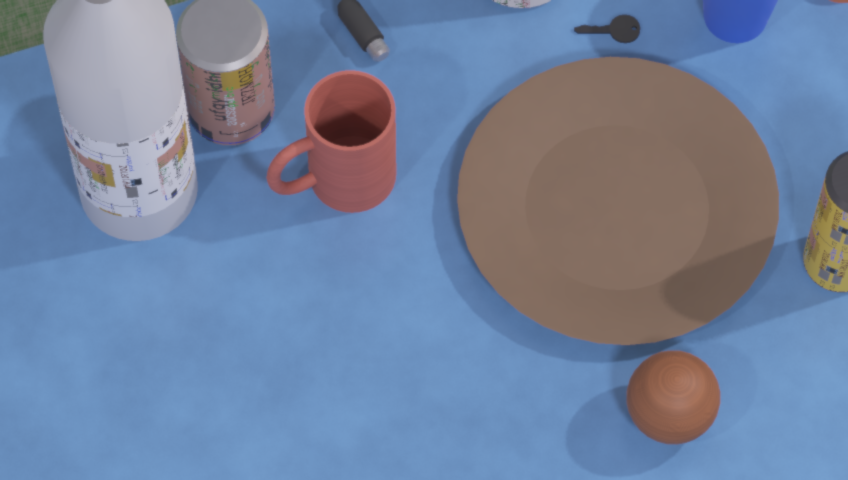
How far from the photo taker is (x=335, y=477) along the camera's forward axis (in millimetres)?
2036

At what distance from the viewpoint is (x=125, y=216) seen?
2080 mm

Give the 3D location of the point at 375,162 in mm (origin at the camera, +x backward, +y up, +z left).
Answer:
(-2066, 56, 35)

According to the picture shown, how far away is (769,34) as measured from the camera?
86.41 inches

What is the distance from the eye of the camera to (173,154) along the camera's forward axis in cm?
202.9

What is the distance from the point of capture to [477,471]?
203.9cm

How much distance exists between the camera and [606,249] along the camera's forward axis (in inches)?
83.09

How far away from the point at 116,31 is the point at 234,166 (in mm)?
281

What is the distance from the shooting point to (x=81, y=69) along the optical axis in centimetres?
190.1

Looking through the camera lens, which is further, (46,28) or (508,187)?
(508,187)

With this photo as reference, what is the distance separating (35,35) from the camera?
2847mm

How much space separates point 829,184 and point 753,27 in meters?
0.217

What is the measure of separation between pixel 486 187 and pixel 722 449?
0.863ft

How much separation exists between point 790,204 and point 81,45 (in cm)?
56.3

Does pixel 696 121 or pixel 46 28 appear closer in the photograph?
pixel 46 28

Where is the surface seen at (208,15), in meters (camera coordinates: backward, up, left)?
(-2.060, 0.162, 0.155)

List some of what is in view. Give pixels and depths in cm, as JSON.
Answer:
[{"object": "key", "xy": [615, 29], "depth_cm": 219.2}, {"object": "can", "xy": [226, 69], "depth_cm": 204.4}]
